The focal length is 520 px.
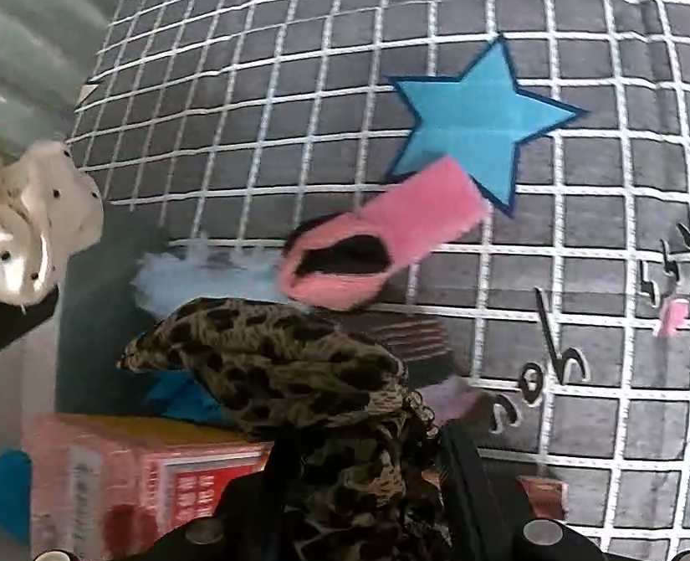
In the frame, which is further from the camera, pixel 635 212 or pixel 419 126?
pixel 419 126

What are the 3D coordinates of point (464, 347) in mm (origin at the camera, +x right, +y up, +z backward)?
(67, -38, -284)

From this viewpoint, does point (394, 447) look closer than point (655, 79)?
Yes

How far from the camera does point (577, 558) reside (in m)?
0.067

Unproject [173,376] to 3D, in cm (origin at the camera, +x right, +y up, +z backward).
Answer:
(-10.5, -5.8, -30.0)

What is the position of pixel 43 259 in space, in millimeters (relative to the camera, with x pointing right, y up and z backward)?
(-70, 6, -105)

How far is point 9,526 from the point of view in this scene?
0.325 metres

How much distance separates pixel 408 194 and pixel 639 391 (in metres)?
0.172

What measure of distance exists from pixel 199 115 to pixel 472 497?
397 mm

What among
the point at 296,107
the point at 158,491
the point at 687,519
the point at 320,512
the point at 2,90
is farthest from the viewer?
the point at 2,90

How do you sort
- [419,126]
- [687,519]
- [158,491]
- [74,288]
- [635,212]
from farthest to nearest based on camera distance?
[419,126] → [74,288] → [635,212] → [687,519] → [158,491]

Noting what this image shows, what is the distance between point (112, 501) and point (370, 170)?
250mm

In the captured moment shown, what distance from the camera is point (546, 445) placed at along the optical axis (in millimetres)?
254

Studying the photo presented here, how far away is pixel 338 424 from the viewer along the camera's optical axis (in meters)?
0.104

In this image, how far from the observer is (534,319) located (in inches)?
10.73

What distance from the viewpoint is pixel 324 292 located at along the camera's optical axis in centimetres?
27.3

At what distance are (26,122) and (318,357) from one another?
42.26 inches

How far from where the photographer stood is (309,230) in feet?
0.947

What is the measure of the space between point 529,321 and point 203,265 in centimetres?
21.2

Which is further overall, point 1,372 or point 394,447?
point 1,372

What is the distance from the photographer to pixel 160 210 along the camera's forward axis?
1.318ft

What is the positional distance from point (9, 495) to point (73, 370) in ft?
0.535

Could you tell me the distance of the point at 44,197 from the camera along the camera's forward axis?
0.356ft
